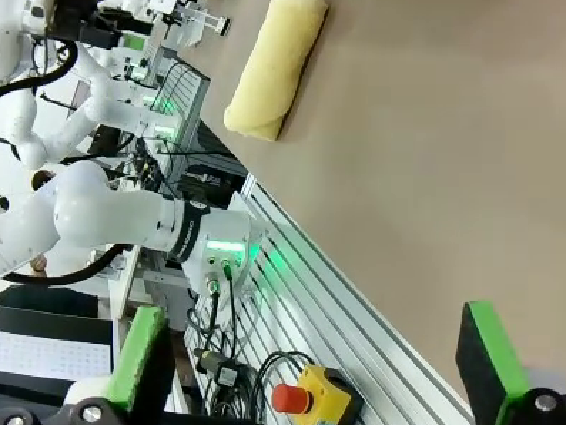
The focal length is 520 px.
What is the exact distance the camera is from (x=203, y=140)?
6.778 ft

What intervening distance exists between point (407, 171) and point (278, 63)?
0.978 ft

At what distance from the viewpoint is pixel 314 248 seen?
33.47 inches

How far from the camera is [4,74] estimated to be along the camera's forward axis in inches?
30.31

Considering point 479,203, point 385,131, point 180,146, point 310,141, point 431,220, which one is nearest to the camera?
point 479,203

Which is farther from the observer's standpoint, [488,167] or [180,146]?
[180,146]

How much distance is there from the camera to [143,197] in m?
0.988

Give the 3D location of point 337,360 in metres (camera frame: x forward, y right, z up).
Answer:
(0.712, 0.074, -0.209)

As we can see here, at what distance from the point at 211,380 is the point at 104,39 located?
0.668 metres

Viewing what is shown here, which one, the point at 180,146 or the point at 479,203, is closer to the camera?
the point at 479,203

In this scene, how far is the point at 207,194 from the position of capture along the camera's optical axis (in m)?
2.236

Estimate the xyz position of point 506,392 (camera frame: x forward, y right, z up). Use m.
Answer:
(0.098, 0.046, -0.039)

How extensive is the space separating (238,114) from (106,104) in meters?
1.501

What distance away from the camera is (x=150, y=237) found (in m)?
0.993

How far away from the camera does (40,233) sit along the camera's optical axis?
87.4 cm

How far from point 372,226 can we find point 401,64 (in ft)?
0.541

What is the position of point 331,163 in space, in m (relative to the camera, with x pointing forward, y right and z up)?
(0.565, 0.053, 0.054)

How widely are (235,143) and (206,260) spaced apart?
27.4 cm

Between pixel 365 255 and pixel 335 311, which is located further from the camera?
pixel 335 311

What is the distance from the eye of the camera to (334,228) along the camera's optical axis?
528 mm

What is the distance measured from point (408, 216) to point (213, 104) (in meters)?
0.727

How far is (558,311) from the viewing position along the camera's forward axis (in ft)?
0.916

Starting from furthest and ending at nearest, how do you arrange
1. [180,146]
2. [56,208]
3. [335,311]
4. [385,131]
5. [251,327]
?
[180,146]
[251,327]
[56,208]
[335,311]
[385,131]
